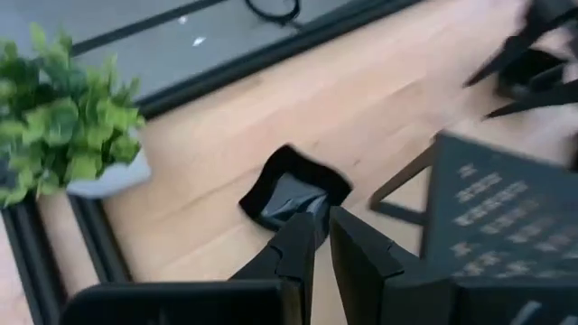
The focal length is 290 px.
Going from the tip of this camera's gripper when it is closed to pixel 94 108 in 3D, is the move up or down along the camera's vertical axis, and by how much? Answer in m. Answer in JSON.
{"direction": "up", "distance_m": 0.058}

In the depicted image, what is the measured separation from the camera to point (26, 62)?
18.6 centimetres

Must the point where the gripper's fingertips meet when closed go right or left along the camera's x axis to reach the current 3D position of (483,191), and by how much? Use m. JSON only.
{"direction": "right", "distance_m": 0.106}

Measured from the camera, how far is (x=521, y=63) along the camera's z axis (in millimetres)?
394

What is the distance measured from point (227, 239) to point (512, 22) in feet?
1.759

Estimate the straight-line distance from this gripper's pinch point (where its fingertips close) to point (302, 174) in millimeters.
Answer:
223

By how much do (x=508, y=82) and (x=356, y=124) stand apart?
0.226 metres

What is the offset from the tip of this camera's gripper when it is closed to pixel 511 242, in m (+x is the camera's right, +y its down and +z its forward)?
(0.114, 0.025, 0.054)

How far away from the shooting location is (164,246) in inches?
11.62

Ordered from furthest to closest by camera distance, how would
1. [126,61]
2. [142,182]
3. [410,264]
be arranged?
[126,61] > [142,182] > [410,264]

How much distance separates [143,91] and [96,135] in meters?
0.175

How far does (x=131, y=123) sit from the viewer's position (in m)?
0.217

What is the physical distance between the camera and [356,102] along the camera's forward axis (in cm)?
37.8

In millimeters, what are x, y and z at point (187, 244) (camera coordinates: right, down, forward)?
(-106, 81, 298)

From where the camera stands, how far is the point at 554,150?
372mm

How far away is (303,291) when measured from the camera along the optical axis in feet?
0.202

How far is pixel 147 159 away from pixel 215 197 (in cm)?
9.0

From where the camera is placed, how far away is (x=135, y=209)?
30.6cm

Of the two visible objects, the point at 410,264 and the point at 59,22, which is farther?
the point at 59,22

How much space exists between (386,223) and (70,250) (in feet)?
1.059

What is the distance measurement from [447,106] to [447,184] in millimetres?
254

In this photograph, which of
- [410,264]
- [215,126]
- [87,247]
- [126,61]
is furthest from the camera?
[126,61]

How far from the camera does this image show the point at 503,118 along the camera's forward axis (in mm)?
385

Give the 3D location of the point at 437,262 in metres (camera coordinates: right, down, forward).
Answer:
(0.080, 0.053, 0.158)

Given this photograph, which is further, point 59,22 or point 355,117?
point 59,22

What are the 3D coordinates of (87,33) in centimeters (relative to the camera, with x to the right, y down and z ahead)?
(-105.2, -67.7, 149.2)
